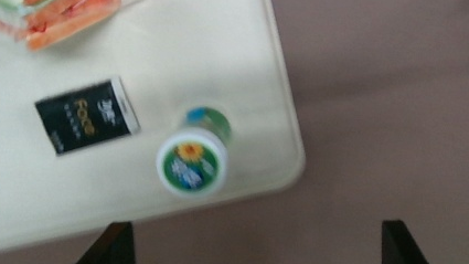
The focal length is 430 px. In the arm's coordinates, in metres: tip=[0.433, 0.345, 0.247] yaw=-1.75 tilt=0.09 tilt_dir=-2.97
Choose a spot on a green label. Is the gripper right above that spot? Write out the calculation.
Green label: at (189, 166)
Where the gripper would land: (270, 77)
Gap right in the picture ≈ -0.064 m
Gap up in the picture ≈ -0.051 m
Picture right, in the arm's axes = (cos(yaw), sin(yaw)) = (cos(-1.75), sin(-1.75)) = (-0.178, -0.984)
Picture up, in the arm's axes = (-sin(yaw), cos(yaw)) = (0.984, -0.178)
Move = gap right × picture right + gap up × picture up = -0.064 × (-0.178, -0.984) + (-0.051) × (0.984, -0.178) = (-0.039, 0.072) m
Target = tip + move = (0.433, 0.345) + (-0.039, 0.072) = (0.394, 0.417) m
Distance to move = √((-0.039)² + 0.072²) = 0.082 m
Lined up (within 0.02 m)? 0.082 ≥ 0.02, so no
